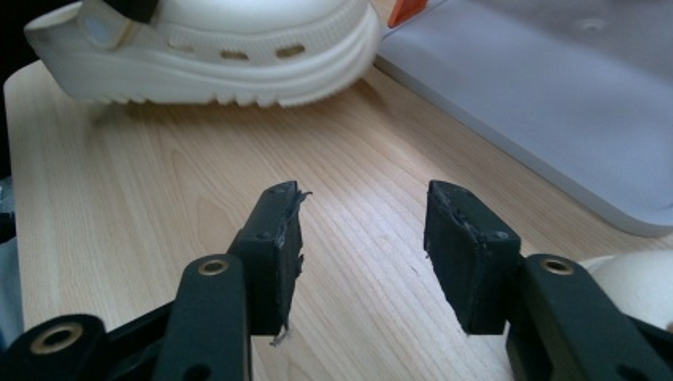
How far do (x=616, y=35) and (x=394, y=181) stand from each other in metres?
0.200

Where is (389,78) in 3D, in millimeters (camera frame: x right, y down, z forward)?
(43, -90, 277)

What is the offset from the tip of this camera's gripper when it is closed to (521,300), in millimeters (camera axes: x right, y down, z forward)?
(29, 16, -42)

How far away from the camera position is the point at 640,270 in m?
0.114

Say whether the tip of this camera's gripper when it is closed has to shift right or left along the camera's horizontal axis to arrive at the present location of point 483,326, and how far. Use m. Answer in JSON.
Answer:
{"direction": "right", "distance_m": 0.025}

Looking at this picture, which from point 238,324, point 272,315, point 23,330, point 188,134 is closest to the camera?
point 238,324

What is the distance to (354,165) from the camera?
0.234 m

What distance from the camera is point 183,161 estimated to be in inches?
10.44

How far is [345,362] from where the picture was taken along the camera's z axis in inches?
6.63

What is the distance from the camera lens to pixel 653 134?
19.8 centimetres

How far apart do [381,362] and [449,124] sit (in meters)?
0.160

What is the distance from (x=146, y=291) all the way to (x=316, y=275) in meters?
0.106

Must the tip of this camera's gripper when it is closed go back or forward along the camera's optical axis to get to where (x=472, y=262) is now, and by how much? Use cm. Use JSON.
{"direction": "back", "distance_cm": 3.7}

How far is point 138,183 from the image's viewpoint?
0.852 ft

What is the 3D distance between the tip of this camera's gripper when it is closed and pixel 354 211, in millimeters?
102

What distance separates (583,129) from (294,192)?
0.199 metres

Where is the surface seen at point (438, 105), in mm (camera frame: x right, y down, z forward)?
(75, -61, 249)

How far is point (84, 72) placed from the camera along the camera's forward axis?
0.827 ft

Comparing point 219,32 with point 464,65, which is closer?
point 219,32

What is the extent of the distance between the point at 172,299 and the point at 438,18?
0.297 metres

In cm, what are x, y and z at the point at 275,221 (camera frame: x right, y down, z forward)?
(-1.4, 0.7, 8.1)

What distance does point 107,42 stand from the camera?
22.9 cm

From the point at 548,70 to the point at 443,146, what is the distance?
0.096m

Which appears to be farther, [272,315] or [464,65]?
[464,65]

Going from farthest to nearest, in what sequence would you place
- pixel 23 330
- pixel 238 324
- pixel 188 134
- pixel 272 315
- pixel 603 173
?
pixel 188 134 > pixel 23 330 > pixel 603 173 > pixel 272 315 > pixel 238 324

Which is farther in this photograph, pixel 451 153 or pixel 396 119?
pixel 396 119

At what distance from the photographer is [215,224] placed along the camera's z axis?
227 mm
